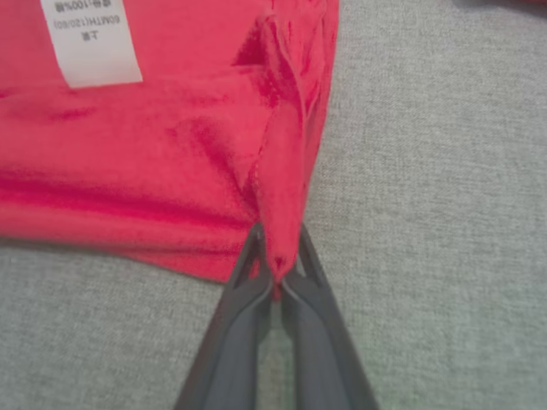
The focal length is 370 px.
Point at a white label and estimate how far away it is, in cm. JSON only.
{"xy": [82, 3], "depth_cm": 10.6}
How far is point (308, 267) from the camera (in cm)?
8.6
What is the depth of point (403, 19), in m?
0.172
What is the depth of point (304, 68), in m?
0.133
